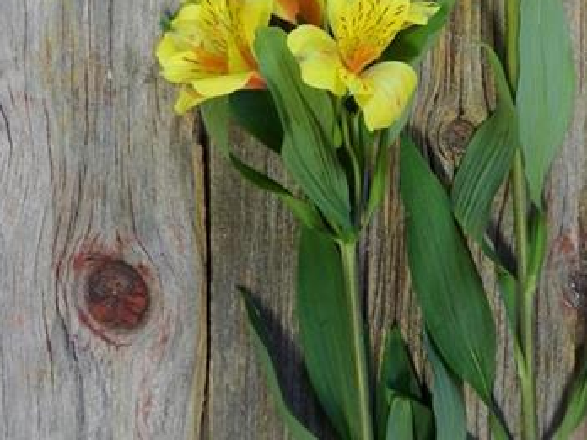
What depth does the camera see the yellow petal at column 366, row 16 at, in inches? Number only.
24.3
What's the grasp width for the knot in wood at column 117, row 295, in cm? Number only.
2.2
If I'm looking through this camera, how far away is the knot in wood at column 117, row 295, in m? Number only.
0.689
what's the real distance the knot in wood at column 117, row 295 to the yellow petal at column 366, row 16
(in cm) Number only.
14.8
